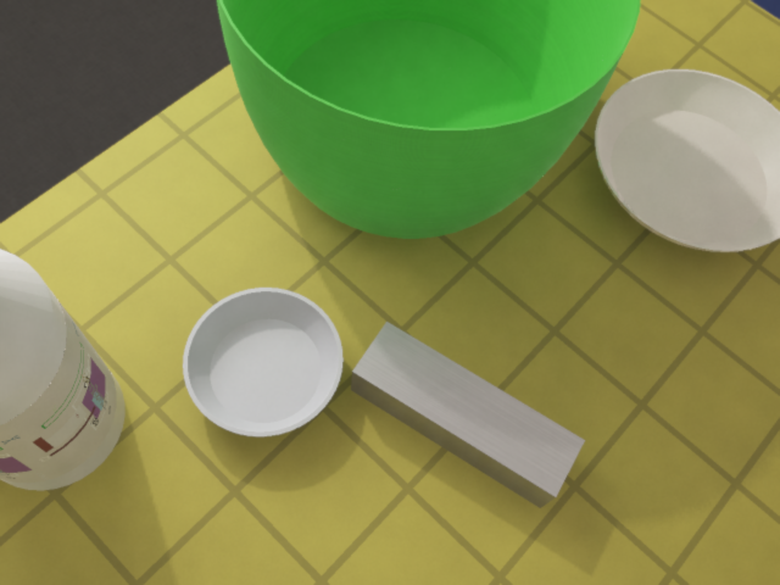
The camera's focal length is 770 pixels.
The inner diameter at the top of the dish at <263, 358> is 6.3 cm.
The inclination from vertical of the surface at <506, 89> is 90 degrees.
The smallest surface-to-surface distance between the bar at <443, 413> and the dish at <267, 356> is 0.5 cm.
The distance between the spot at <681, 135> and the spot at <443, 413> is 21.2 cm.
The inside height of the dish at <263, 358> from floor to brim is 1.3 cm.
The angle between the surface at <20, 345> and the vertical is 32 degrees.
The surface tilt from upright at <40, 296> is 31 degrees.
